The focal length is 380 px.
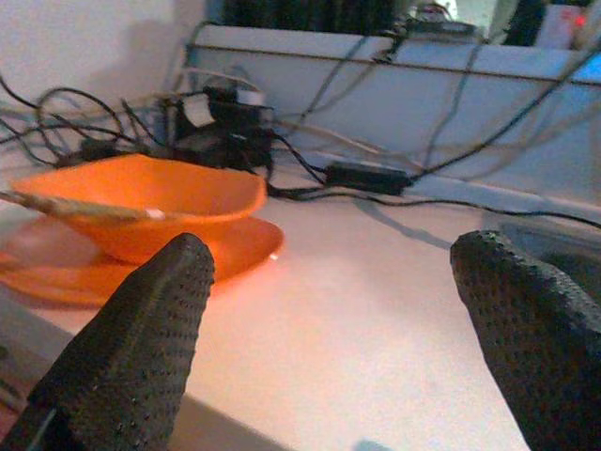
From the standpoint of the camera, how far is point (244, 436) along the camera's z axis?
19.7 cm

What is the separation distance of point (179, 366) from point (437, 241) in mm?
415

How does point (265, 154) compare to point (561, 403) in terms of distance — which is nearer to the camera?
point (561, 403)

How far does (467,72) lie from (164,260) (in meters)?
0.57

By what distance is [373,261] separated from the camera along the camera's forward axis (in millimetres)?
378

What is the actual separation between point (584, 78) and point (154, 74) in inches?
26.31

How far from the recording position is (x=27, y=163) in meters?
0.53

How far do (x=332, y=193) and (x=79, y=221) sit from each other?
0.35 meters

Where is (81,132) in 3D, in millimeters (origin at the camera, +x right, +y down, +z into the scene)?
(-328, -136, 554)

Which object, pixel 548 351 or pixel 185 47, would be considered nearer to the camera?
pixel 548 351

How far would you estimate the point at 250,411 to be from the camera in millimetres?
203

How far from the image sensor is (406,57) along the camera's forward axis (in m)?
0.56

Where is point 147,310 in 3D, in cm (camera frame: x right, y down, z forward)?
(-2.7, 1.5, 6.6)

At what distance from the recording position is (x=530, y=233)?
0.50m

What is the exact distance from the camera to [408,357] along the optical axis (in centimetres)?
25.1

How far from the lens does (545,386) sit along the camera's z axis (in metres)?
0.07

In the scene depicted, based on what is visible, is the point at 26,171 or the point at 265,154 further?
the point at 265,154
